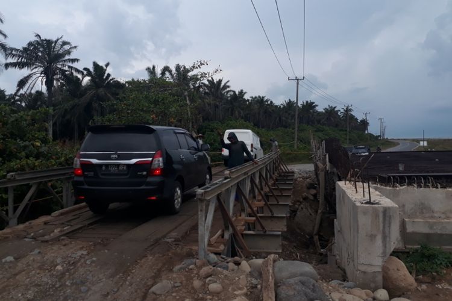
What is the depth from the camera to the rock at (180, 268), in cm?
459.4
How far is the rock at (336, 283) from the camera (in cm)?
473.4
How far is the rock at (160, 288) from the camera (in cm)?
410.9
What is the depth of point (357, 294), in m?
4.37
